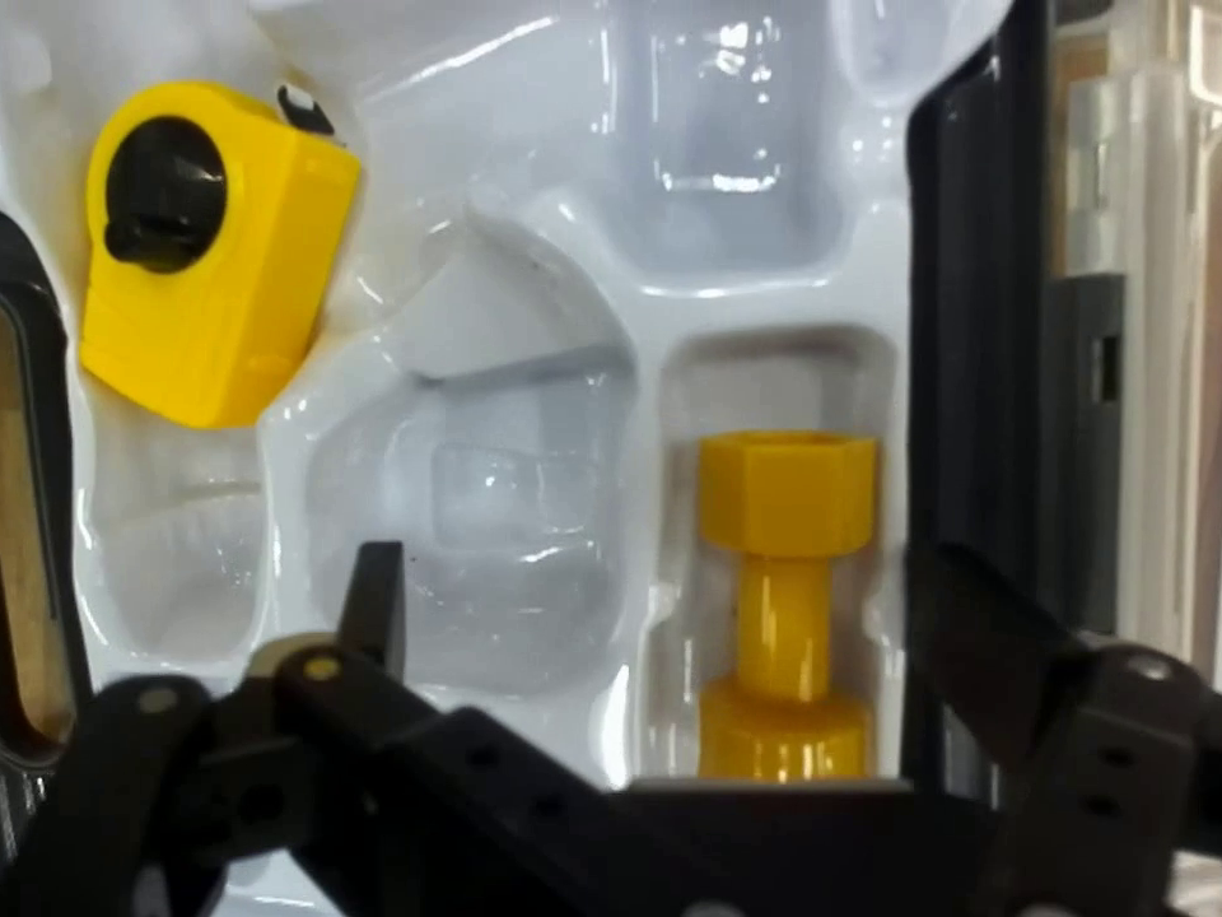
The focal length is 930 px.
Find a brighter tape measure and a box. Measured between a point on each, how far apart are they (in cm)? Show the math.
Brighter tape measure: pixel (264, 269), depth ≈ 16.4 cm
Box: pixel (983, 320), depth ≈ 16.1 cm
Difference across the image ≈ 12.5 cm
Depth difference = 16.4 - 16.1 = 0.3 cm
Total distance = √(difference across the image² + depth difference²) = √(12.5² + 0.3²) = 12.5 cm
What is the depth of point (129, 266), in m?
0.171
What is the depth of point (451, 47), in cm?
17.2
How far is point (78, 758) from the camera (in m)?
0.098
